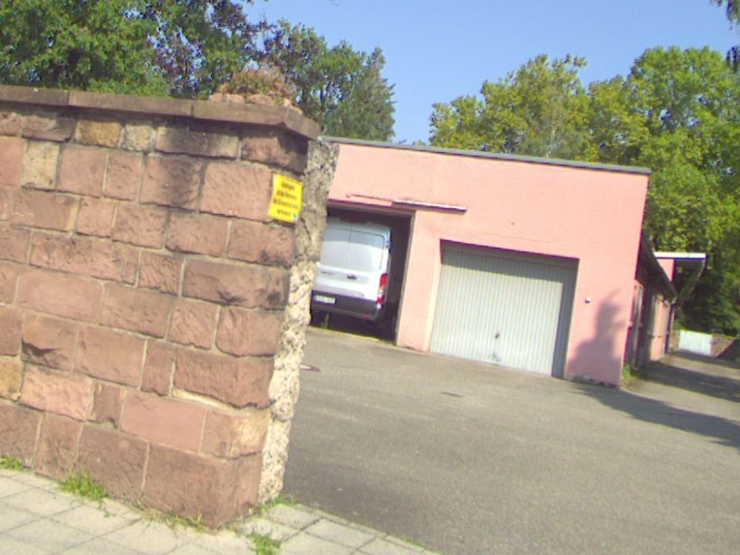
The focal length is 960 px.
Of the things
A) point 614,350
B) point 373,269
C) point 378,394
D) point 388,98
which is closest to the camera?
point 378,394

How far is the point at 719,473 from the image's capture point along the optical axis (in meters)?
10.1

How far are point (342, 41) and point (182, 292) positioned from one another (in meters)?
57.0

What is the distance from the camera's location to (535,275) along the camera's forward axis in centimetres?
2006

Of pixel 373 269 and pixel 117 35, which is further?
pixel 117 35

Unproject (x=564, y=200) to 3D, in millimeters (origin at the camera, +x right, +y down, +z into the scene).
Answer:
(3726, -1464, 19534)

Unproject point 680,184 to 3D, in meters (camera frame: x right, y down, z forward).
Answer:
(23.14, -6.93, 76.86)

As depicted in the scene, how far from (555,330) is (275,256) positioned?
52.0 feet

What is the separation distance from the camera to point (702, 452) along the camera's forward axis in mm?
11853

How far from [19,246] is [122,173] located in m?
0.75

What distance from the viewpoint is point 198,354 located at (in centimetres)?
453

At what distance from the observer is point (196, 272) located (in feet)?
15.0

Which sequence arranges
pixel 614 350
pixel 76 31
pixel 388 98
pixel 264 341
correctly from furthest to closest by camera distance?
pixel 388 98
pixel 76 31
pixel 614 350
pixel 264 341

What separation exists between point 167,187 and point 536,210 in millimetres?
15635

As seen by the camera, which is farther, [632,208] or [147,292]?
[632,208]

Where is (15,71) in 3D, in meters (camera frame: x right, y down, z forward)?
(-8.72, -4.88, 22.37)

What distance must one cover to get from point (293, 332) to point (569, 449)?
5.39 metres

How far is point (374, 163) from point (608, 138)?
206 ft

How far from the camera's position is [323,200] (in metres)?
5.19

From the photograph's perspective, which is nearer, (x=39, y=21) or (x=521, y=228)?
(x=521, y=228)

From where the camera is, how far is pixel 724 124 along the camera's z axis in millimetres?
81800

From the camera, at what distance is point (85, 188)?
484 centimetres

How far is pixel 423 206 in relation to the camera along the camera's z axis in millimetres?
20357
